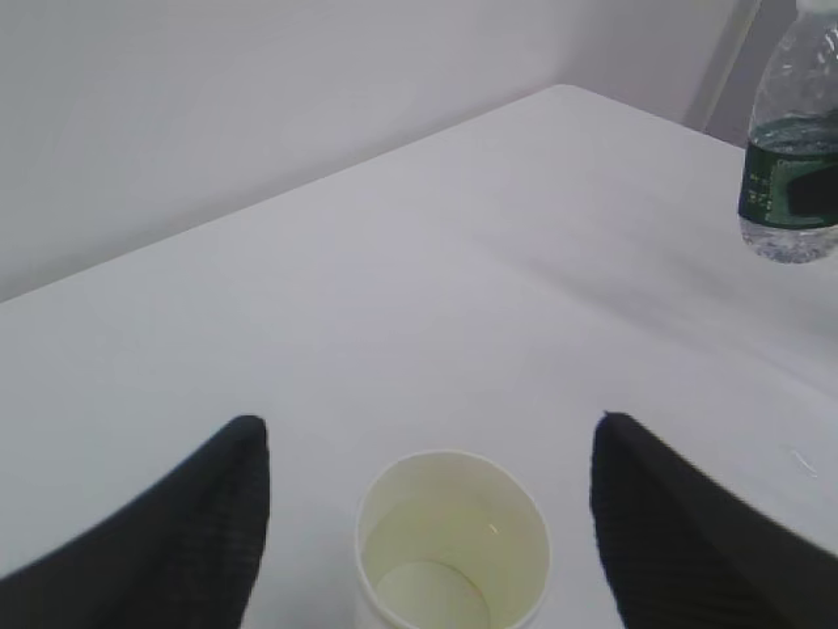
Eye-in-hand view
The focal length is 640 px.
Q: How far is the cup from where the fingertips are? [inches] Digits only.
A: 7.0
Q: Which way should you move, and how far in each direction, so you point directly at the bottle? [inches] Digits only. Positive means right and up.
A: (7.4, 0.2)
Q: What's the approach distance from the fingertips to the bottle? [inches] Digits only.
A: 9.2
